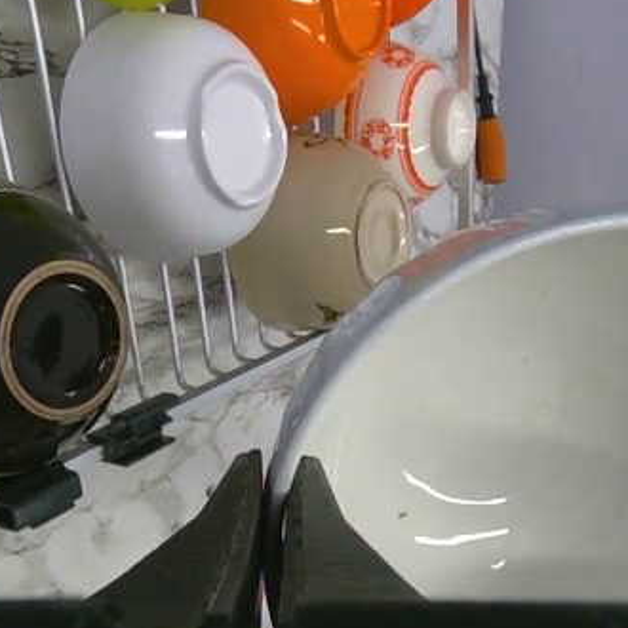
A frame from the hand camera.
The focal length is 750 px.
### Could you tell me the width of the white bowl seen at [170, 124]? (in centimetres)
Something like 9.8 cm.

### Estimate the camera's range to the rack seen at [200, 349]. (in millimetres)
It's roughly 454 mm from the lens.

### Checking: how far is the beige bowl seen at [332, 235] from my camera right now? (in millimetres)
Its depth is about 382 mm.

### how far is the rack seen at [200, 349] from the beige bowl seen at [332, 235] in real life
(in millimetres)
I'd say 120 mm.

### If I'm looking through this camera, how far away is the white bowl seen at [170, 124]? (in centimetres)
That's 29.1 cm.

